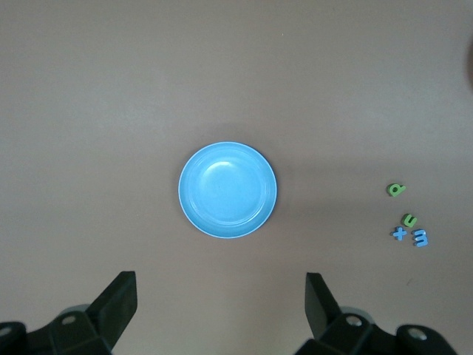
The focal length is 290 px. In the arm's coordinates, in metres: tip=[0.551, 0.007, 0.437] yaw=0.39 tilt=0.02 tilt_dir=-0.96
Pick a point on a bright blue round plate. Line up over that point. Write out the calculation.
Bright blue round plate: pixel (227, 181)
Going straight down, the gripper lands at: (233, 187)
Error right in the image ≈ -0.012 m
Error up in the image ≈ 0.013 m
Image right, in the arm's axes = (cos(yaw), sin(yaw)) = (cos(0.39), sin(0.39)) = (0.925, 0.380)
Image up, in the arm's axes = (-sin(yaw), cos(yaw)) = (-0.380, 0.925)
Move = error right × image right + error up × image up = -0.012 × (0.925, 0.380) + 0.013 × (-0.380, 0.925) = (-0.016, 0.007) m
New position = tip + move = (0.551, 0.007) + (-0.016, 0.007) = (0.535, 0.014) m
Length of the move = √((-0.016)² + 0.007²) = 0.017 m
Lined up to begin with (within 0.02 m)? 0.017 < 0.02, so yes
